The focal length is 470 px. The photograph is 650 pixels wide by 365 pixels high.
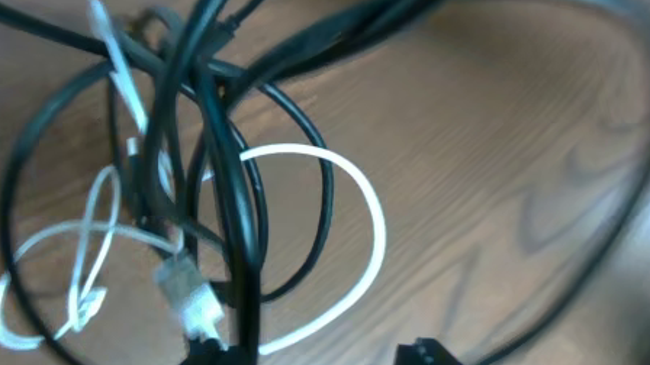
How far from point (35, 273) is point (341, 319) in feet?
0.678

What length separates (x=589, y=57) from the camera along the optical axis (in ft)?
1.678

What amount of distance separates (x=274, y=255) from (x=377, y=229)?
0.278ft

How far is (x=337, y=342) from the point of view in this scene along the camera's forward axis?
0.338m

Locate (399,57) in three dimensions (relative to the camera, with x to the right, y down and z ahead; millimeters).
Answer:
(68, -113, 431)

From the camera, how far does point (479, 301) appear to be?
0.384 metres

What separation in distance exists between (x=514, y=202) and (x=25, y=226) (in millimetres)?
384

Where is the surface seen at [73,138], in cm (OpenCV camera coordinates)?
(-17.3, -3.0, 32.3)

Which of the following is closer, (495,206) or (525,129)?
(495,206)

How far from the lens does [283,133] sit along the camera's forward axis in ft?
1.225

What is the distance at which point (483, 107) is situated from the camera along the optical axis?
1.459 feet

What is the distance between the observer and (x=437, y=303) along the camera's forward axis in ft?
1.219

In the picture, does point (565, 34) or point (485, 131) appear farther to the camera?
point (565, 34)

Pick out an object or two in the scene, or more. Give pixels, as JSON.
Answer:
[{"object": "black cable", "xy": [6, 219]}, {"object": "white cable", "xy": [377, 235]}]

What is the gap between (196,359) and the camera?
8.0cm

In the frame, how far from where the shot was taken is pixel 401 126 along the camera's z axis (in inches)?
16.15

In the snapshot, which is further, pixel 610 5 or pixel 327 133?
pixel 610 5

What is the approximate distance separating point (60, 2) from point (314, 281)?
27.9 cm
